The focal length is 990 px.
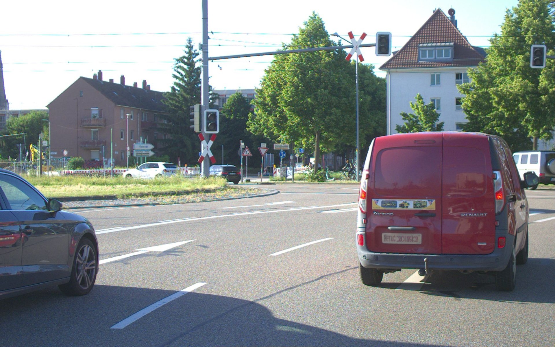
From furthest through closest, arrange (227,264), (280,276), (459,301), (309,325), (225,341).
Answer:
1. (227,264)
2. (280,276)
3. (459,301)
4. (309,325)
5. (225,341)

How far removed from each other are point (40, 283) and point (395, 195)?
3736 millimetres

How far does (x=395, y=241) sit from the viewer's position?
10.4m

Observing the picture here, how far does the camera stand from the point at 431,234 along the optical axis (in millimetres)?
10293

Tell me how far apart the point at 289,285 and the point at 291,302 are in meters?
1.12

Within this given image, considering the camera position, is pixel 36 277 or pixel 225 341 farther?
pixel 36 277

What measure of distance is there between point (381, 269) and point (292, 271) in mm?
2580

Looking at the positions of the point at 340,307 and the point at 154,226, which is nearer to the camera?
the point at 340,307

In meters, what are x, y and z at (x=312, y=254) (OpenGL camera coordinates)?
(0.54, -1.25, -14.75)

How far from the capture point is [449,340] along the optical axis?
8.28 m

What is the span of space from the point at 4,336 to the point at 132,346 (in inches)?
46.7

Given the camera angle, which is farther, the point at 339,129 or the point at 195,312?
the point at 339,129

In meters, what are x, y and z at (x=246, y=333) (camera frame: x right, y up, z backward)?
(-0.25, -1.39, -8.51)

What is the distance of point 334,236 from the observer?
17688 mm

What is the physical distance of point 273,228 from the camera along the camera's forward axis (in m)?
19.3

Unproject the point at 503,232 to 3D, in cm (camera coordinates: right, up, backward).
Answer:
(234, -64, -1018)

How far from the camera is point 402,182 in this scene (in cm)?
1043

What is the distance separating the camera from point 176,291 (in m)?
11.1

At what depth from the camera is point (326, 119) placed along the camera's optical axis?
7076 cm

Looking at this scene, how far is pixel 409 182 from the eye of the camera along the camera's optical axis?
1039 cm

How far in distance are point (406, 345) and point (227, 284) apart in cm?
393

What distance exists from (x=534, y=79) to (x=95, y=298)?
47469 mm

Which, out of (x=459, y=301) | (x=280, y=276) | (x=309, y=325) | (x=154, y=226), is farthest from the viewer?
(x=154, y=226)
